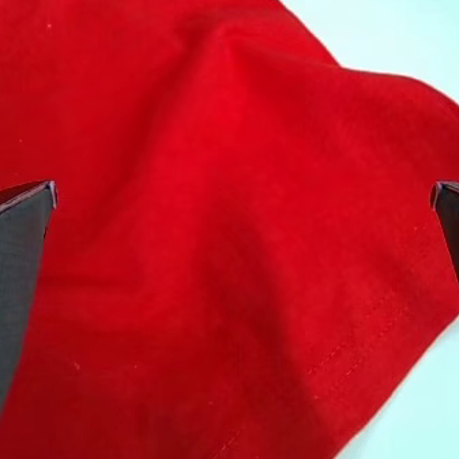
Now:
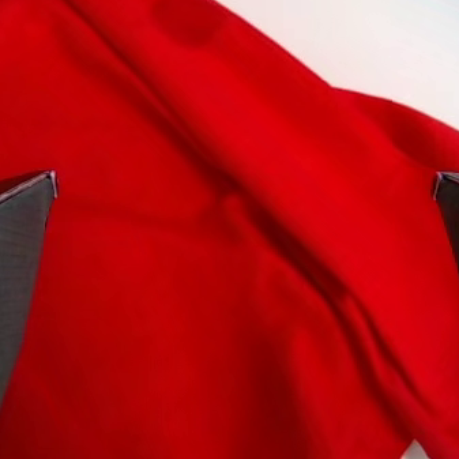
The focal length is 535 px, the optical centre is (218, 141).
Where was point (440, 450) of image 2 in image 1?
out of view
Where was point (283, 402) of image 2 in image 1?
out of view
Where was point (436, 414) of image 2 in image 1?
out of view
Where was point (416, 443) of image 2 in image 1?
out of view
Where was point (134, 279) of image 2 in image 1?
out of view
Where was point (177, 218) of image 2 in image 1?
out of view
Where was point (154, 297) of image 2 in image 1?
out of view
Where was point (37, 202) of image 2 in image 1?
on the gripper
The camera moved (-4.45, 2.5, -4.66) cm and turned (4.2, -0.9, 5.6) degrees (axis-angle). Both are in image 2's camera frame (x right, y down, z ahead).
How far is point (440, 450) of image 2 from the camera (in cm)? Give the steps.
Match in image 1: out of view, so can't triangulate
Depth: about 14.6 cm
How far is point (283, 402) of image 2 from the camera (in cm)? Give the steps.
Match in image 1: out of view, so can't triangulate
Depth: about 15.0 cm
